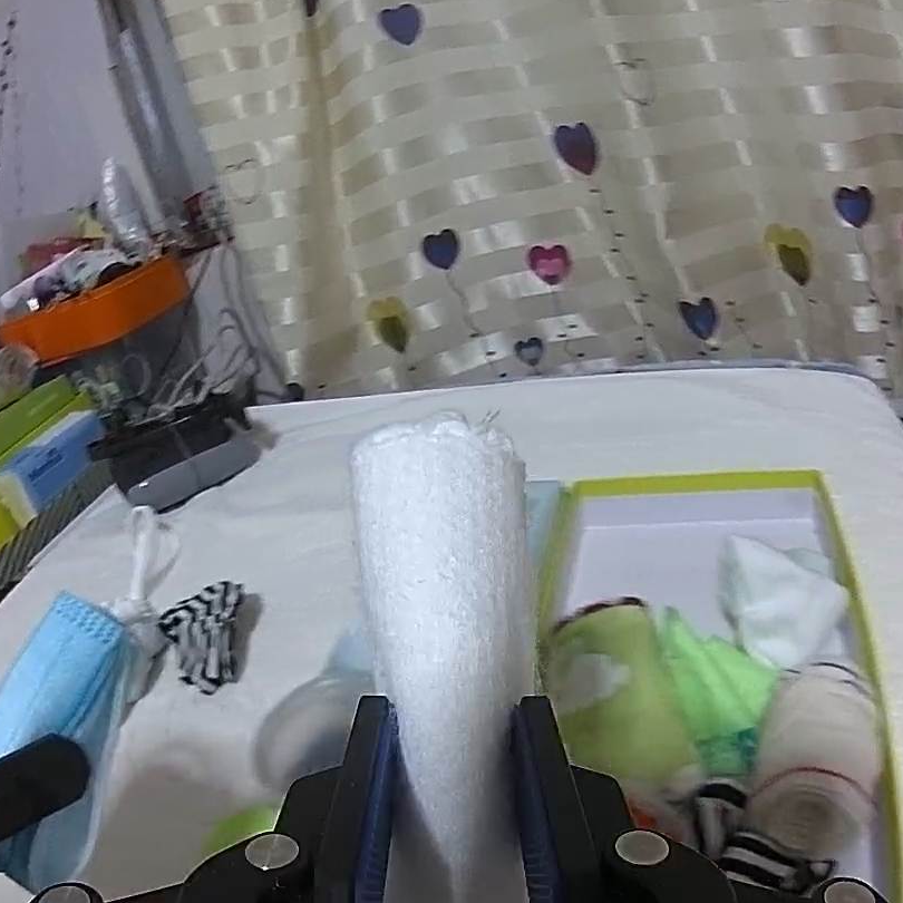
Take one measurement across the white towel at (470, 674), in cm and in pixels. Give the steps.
Physical size ≈ 2.7 cm
Endpoints: (378, 681), (531, 670)
Apparent size = √((531 − 378)² + (681 − 670)²) = 153 px
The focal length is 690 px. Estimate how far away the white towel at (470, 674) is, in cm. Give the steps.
Distance from the camera = focal length × physical size ÷ apparent size = 690 × 2.7 ÷ 153 = 12.2 cm
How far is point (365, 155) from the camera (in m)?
0.677
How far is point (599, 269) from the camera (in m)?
0.741
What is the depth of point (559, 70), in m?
0.595
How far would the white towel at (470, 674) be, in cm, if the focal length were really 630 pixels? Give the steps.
Distance from the camera = focal length × physical size ÷ apparent size = 630 × 2.7 ÷ 153 = 11.1 cm
